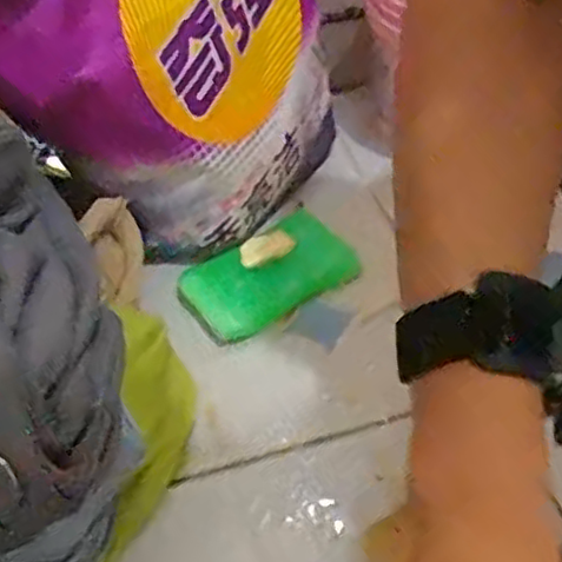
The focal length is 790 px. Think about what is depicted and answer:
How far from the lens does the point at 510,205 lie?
317 millimetres

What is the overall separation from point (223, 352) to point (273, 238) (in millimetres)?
82

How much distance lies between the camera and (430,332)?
0.956ft

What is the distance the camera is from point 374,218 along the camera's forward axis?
0.503 metres

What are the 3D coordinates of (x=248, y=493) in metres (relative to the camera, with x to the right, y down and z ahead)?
(-0.017, 0.108, 0.406)

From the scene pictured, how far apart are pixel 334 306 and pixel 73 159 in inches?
6.78

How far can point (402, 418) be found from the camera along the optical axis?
425mm

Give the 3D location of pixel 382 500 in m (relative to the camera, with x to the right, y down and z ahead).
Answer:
(0.051, 0.110, 0.402)

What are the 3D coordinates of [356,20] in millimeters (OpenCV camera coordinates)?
(56, -193, 585)

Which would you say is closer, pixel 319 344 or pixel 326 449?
pixel 326 449

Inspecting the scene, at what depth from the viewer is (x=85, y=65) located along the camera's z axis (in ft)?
1.261

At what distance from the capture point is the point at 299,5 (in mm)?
474

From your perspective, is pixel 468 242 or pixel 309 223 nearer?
pixel 468 242

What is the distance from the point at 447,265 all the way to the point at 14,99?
8.85 inches

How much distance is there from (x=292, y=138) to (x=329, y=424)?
0.183 metres

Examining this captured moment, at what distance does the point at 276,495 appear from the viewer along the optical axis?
1.334ft

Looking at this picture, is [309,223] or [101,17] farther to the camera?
[309,223]

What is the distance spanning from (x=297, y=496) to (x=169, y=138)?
7.91 inches

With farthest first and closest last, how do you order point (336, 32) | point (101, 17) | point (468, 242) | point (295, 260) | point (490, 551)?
point (336, 32)
point (295, 260)
point (101, 17)
point (468, 242)
point (490, 551)

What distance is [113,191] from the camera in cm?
45.0

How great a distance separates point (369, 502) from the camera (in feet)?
1.321

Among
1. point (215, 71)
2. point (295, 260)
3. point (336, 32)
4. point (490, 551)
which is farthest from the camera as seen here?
point (336, 32)

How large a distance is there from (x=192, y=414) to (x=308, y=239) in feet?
0.455
